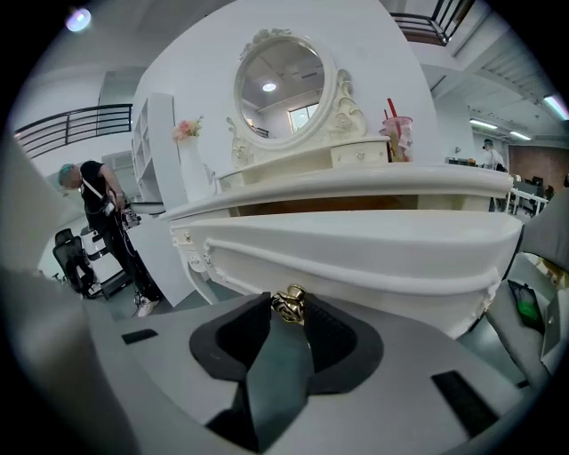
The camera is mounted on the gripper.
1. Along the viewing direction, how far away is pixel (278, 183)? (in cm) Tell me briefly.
Relative to the camera, pixel (278, 183) sits at a depth of 17.7cm.
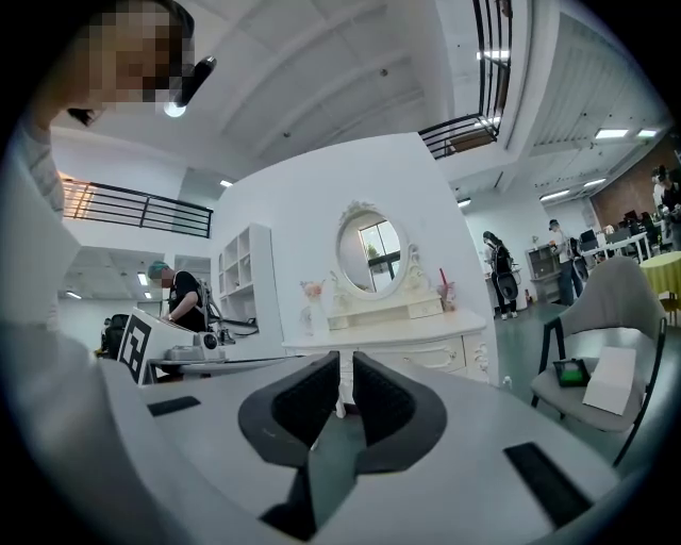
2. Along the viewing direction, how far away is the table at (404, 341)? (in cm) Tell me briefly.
Relative to the camera, the table at (404, 341) sits at a depth of 51.9cm.
